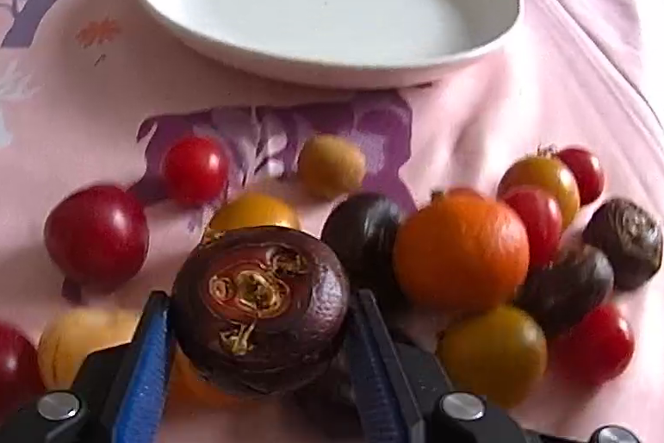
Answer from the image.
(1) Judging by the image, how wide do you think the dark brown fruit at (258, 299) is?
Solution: 3.8 cm
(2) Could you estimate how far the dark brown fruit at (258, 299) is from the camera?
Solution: 11.1 cm
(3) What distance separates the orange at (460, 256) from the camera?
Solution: 15.1 cm
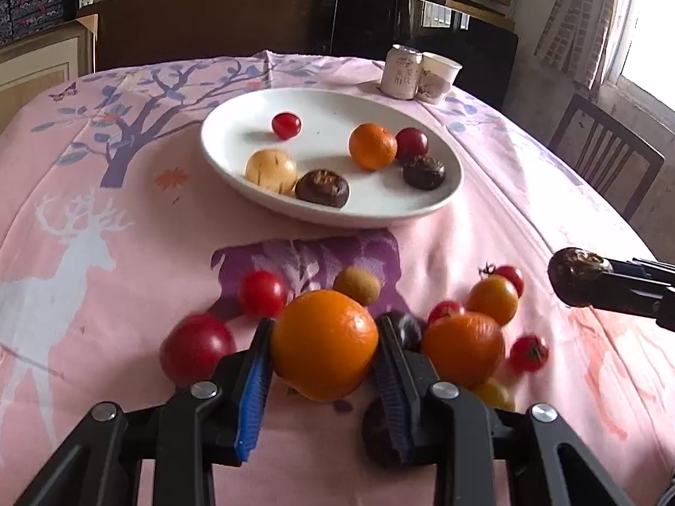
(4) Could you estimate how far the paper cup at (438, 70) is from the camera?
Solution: 49.7 cm
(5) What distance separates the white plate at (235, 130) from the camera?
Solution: 32.4 cm
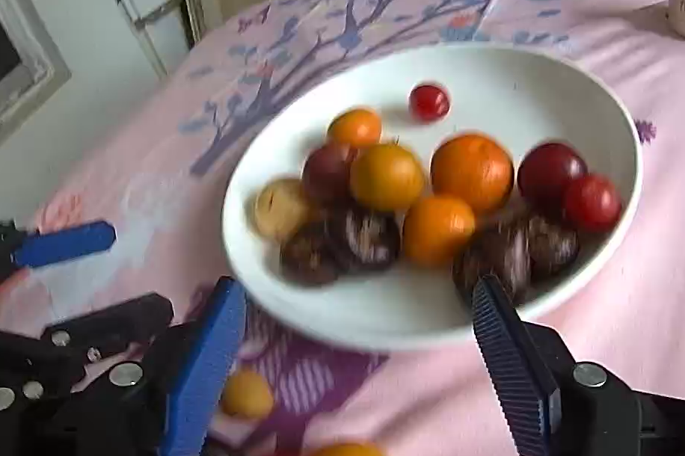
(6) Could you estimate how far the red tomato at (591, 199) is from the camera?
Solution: 19.1 cm
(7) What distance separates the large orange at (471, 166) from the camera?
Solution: 23.2 cm
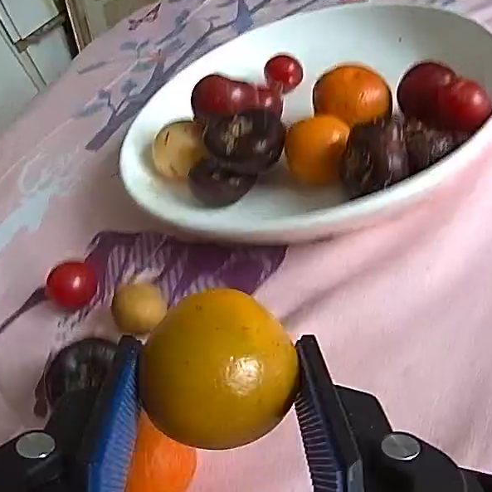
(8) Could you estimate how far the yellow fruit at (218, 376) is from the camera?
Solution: 10.0 cm
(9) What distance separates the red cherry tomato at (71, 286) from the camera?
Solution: 27.7 cm
